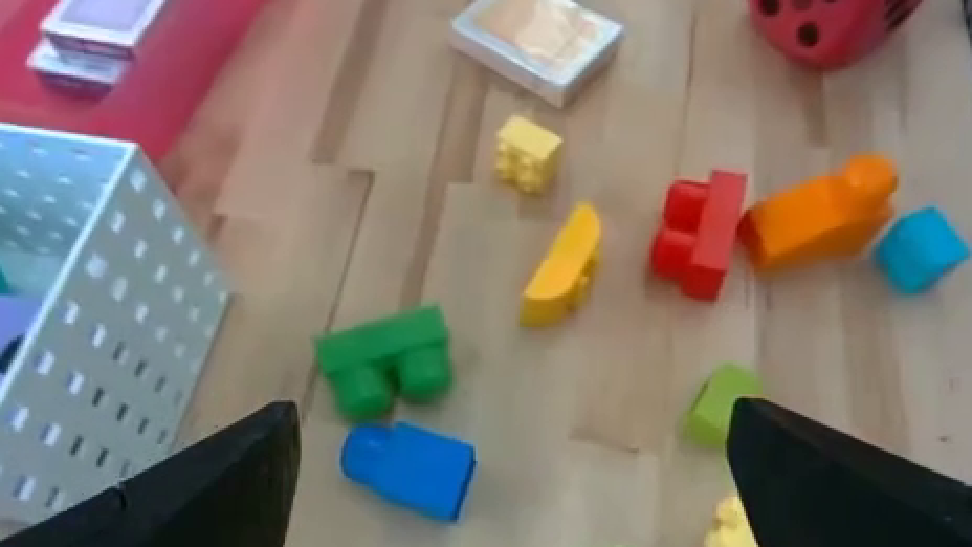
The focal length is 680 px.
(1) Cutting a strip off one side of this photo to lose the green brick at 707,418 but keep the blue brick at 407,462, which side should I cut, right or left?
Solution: right
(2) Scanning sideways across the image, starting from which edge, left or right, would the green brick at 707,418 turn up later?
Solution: left
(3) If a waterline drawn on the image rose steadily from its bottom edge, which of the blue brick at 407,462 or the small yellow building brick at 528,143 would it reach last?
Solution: the small yellow building brick
